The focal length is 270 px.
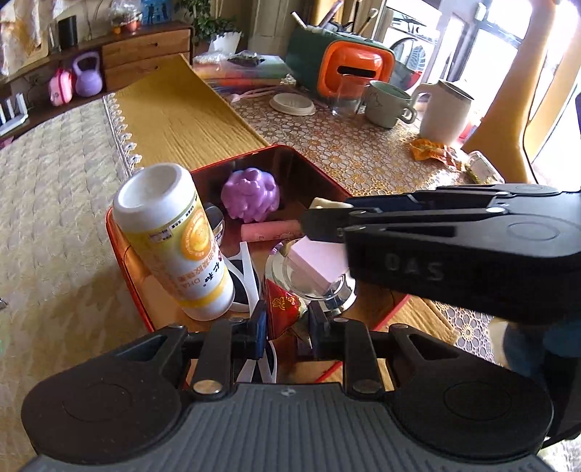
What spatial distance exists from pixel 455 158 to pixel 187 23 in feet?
5.27

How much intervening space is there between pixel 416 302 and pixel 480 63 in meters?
2.98

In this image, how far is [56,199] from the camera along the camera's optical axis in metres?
0.24

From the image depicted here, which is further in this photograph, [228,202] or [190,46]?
[190,46]

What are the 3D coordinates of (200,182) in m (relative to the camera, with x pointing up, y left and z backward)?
(0.051, 0.075, -0.221)

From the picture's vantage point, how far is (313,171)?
24.5 cm

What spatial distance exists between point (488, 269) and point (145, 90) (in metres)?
0.58

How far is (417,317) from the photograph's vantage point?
0.23 meters

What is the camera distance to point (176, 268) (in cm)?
13.5

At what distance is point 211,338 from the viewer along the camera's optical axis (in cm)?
8.3

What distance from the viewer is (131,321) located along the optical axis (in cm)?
18.7

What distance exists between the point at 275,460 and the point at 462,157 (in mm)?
590

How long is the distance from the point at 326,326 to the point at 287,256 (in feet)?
0.34

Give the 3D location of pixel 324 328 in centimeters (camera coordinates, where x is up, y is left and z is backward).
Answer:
(-3.4, -1.4, -10.2)

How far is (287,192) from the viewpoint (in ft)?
0.94

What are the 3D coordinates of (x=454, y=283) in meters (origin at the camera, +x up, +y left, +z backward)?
(-0.011, -0.045, -0.063)

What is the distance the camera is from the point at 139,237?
115 millimetres

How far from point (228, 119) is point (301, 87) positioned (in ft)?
0.70

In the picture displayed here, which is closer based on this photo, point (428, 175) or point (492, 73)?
point (428, 175)

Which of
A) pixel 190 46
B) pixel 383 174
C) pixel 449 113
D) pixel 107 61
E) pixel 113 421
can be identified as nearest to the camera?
pixel 113 421

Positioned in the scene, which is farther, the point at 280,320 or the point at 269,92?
the point at 269,92

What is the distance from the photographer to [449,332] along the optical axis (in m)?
0.22

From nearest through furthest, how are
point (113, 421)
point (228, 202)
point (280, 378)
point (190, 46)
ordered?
point (113, 421) < point (280, 378) < point (228, 202) < point (190, 46)
